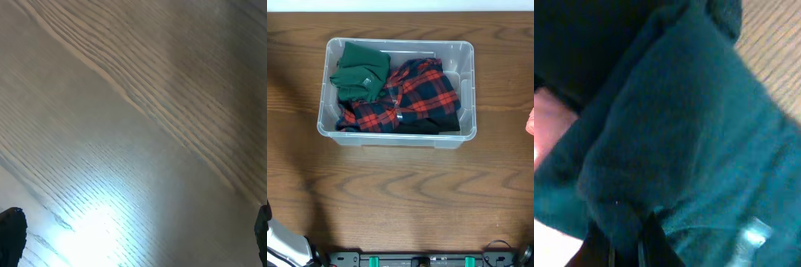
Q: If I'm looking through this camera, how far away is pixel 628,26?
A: 5.3 inches
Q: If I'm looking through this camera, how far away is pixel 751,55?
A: 6.0 inches
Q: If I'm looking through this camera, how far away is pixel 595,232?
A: 2.6 inches
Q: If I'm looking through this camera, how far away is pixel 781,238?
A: 7.2 inches
